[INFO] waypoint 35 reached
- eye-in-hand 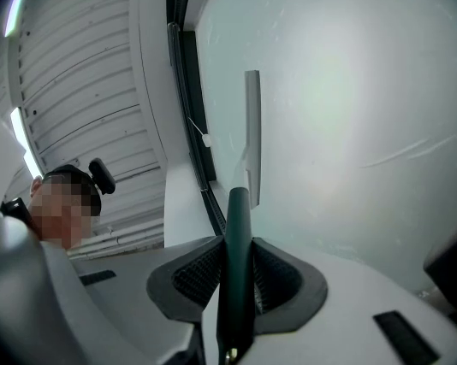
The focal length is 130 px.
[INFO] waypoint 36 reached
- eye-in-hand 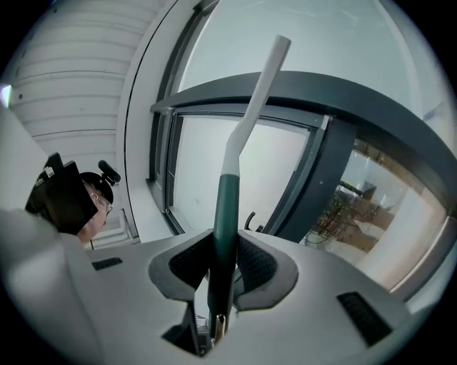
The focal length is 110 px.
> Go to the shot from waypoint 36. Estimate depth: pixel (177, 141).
719 millimetres
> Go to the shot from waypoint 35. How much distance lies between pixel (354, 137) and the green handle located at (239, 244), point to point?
125 millimetres
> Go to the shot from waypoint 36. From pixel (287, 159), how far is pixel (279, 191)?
106 millimetres
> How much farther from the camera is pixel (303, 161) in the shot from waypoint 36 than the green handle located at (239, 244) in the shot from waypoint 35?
133 millimetres
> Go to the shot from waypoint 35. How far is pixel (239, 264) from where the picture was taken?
87 millimetres
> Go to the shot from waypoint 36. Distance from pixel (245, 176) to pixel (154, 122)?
1301 millimetres
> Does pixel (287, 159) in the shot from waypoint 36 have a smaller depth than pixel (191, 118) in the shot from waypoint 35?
yes
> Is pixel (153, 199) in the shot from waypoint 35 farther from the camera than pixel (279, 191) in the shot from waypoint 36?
yes
